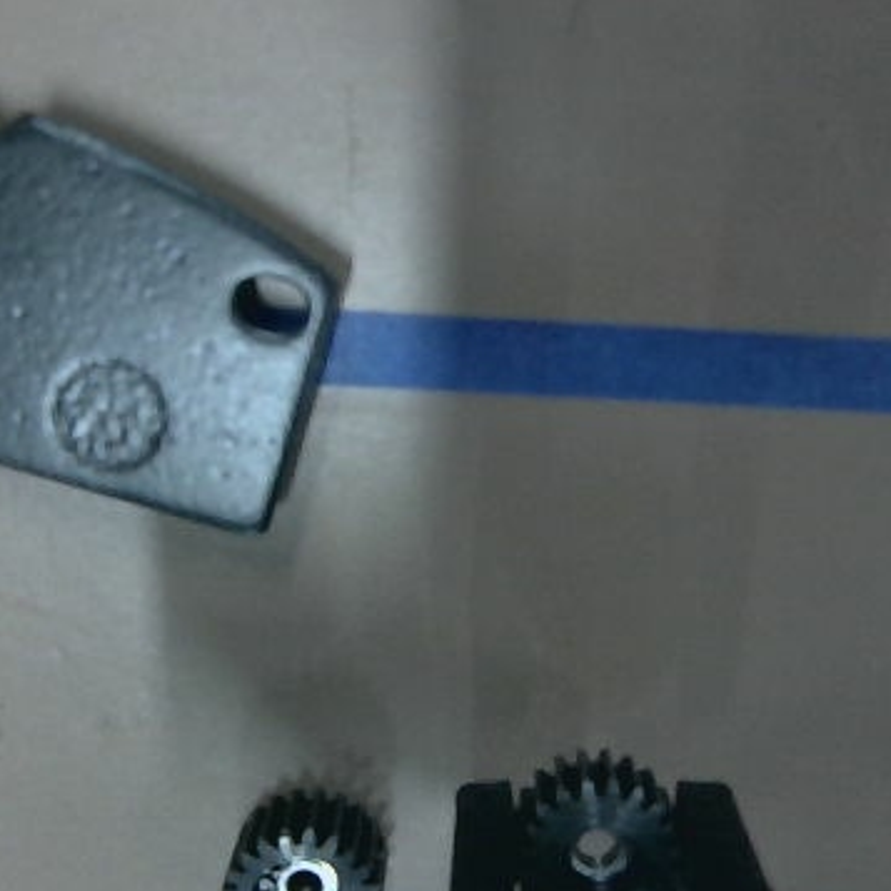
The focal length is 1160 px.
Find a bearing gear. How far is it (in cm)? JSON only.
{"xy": [600, 834], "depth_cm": 14.7}
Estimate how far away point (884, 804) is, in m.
0.17
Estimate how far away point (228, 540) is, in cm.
15.6
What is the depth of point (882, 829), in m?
0.17
